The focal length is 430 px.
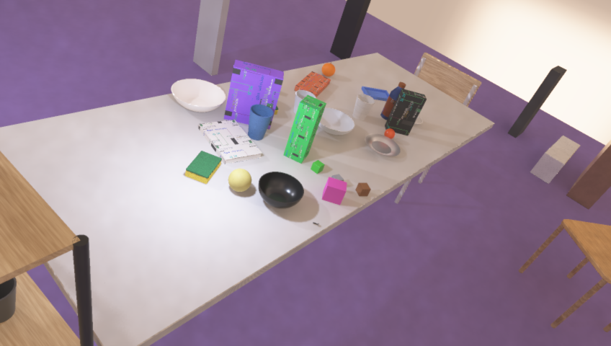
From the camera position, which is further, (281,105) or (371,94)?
(371,94)

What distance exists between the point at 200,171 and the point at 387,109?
92.5cm

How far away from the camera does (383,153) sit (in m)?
1.59

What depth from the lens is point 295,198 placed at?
1.25 m

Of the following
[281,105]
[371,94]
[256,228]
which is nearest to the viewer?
[256,228]

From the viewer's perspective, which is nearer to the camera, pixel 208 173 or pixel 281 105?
pixel 208 173

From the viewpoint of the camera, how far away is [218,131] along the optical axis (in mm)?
1395

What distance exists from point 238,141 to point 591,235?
2130 mm

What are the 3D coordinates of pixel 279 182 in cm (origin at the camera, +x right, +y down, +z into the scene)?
(-7.9, 2.7, 127.5)

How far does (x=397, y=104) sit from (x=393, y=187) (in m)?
0.39

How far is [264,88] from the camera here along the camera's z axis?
1.42 meters

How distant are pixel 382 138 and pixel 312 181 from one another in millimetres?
454

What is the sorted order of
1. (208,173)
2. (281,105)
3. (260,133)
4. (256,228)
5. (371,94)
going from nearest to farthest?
(256,228) → (208,173) → (260,133) → (281,105) → (371,94)

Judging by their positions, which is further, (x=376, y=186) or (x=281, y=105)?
(x=281, y=105)

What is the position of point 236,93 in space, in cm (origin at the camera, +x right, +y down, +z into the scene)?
(-23.2, -26.8, 143.1)

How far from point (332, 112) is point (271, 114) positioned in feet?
1.13

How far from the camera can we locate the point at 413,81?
2.27m

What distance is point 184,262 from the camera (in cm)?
99.1

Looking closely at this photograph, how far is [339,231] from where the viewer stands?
2.52 metres

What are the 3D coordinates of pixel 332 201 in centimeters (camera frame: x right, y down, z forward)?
(8.3, 8.7, 130.2)

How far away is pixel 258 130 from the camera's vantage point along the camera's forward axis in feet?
4.65

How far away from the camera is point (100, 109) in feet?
4.40

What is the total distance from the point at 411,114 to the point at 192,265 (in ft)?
3.59
